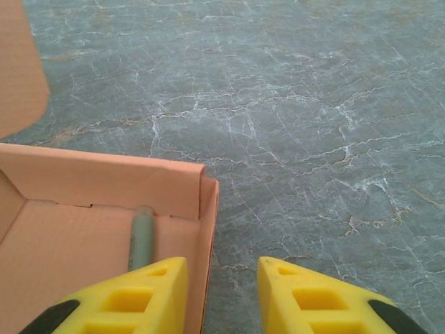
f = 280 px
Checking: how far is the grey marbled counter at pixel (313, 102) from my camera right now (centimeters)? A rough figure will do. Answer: Somewhere near 23 cm.
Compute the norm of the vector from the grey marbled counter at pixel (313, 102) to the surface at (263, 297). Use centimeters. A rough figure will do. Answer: About 18 cm apart.
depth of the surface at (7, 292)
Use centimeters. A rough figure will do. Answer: It's roughly 13 cm from the lens.
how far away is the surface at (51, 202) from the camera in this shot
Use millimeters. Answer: Estimated at 155 mm.
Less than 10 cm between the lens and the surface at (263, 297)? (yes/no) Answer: yes
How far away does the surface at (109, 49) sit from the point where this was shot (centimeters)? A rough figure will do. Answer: 26 cm from the camera.
